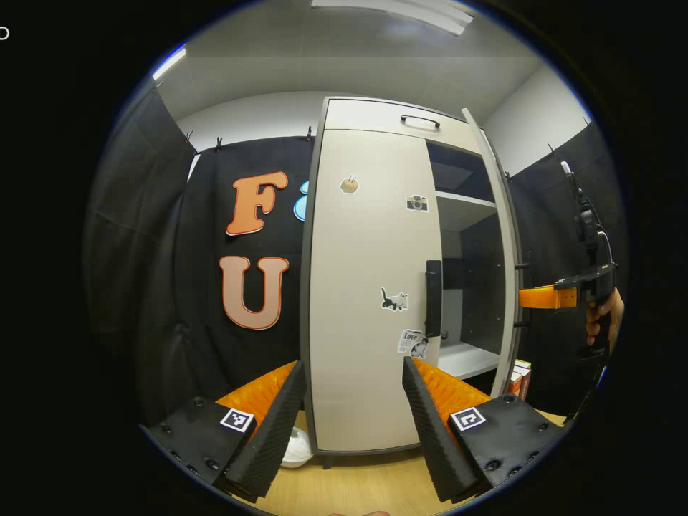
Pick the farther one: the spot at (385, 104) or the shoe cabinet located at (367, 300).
spot at (385, 104)
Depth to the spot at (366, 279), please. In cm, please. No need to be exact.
41
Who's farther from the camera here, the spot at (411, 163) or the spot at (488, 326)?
spot at (488, 326)
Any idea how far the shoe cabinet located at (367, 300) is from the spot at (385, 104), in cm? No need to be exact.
60
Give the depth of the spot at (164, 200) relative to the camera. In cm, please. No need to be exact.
92
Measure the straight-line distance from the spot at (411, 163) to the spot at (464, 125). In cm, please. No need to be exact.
35
